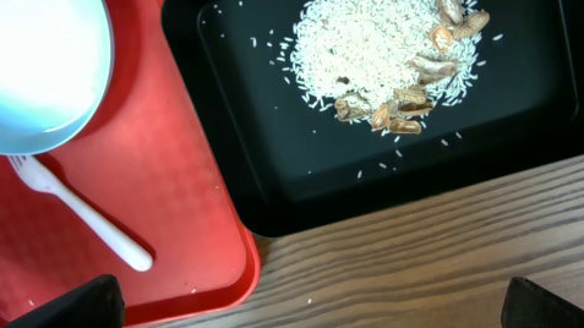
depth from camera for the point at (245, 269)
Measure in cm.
Approximately 34.8 centimetres.
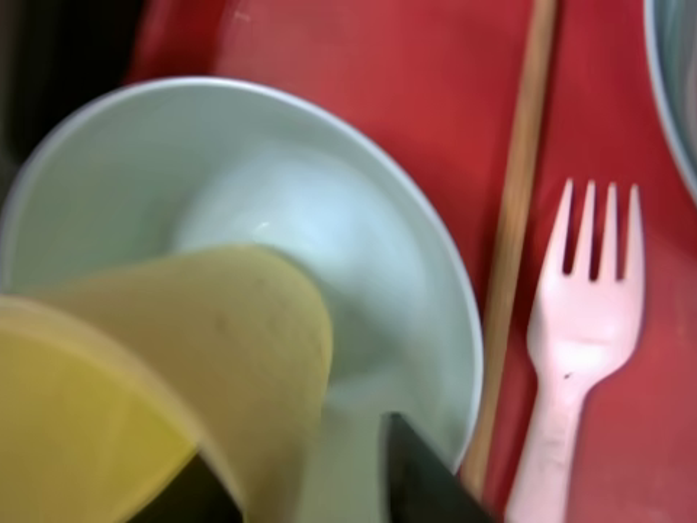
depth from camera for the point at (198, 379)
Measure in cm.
Approximately 6.8 centimetres.
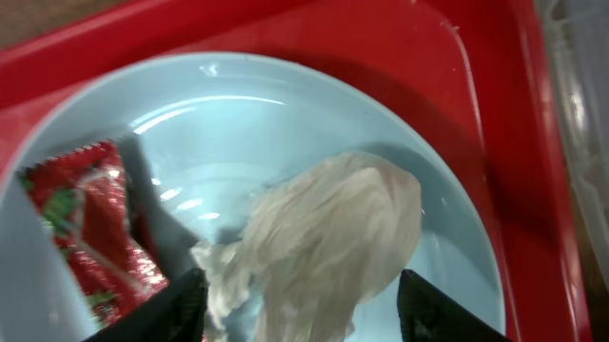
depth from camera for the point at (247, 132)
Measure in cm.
Approximately 10.8 centimetres.
